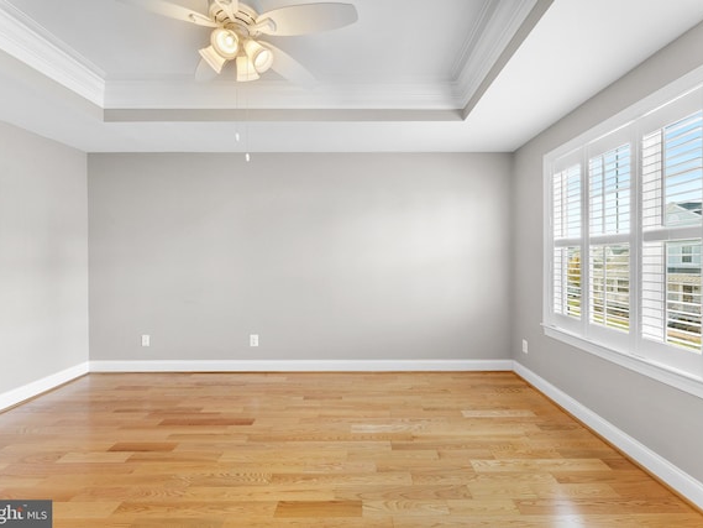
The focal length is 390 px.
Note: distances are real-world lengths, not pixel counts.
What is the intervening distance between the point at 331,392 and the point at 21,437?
2.26 metres

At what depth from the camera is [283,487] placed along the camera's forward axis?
2136 mm

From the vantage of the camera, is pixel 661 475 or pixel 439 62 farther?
pixel 439 62

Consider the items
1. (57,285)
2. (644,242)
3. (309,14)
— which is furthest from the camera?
(57,285)

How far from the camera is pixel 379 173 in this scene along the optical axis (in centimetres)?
420

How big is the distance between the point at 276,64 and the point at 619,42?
6.27 feet

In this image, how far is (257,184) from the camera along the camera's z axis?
424 cm

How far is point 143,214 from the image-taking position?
4270 mm

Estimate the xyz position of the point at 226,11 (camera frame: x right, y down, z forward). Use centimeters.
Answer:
(-64, -130, 205)

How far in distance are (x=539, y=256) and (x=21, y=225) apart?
4.62m

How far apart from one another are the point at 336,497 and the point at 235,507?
1.66ft

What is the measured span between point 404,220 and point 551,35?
7.82ft

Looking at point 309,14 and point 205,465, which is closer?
point 309,14

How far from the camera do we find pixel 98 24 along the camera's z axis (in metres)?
2.51

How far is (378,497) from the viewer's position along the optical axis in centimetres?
203

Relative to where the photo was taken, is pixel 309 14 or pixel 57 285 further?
pixel 57 285

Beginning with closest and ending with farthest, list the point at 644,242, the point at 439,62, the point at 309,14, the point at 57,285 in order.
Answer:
the point at 309,14 < the point at 644,242 < the point at 439,62 < the point at 57,285

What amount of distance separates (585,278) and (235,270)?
3304 millimetres

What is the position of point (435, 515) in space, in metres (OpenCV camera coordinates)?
(0.41, 1.21, 1.89)

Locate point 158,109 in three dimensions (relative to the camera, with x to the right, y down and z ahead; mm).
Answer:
(-1612, -1294, 3336)

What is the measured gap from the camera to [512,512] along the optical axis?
190 cm

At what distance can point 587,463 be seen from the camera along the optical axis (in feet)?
7.60

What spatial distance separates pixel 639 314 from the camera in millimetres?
2319
